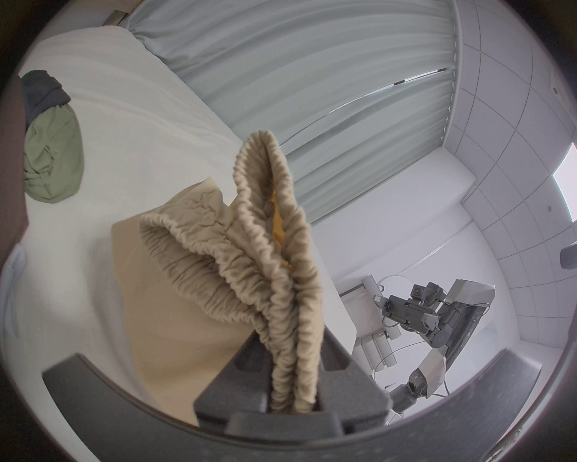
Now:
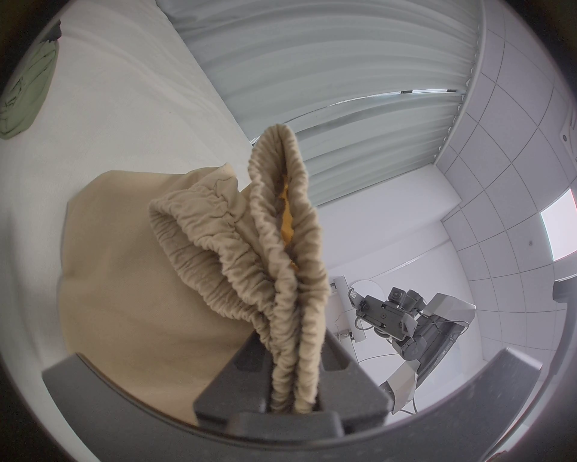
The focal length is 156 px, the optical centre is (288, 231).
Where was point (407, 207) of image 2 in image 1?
[424, 195]
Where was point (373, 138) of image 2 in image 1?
[377, 135]
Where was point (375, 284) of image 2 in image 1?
[404, 279]
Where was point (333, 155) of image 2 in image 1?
[341, 158]
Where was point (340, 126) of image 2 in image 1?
[343, 130]
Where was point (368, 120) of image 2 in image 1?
[369, 118]
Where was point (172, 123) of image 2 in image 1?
[199, 166]
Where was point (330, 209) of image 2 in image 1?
[348, 210]
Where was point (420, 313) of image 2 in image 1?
[442, 302]
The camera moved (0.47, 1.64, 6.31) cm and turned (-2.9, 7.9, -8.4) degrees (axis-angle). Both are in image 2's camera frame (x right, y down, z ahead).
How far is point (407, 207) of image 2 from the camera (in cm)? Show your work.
In image 1: (424, 195)
Lens distortion: too large to triangulate
Depth by eye ≈ 191.1 cm
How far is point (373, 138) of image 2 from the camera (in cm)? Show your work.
In image 1: (377, 135)
Lens distortion: too large to triangulate
Depth by eye ≈ 131.3 cm
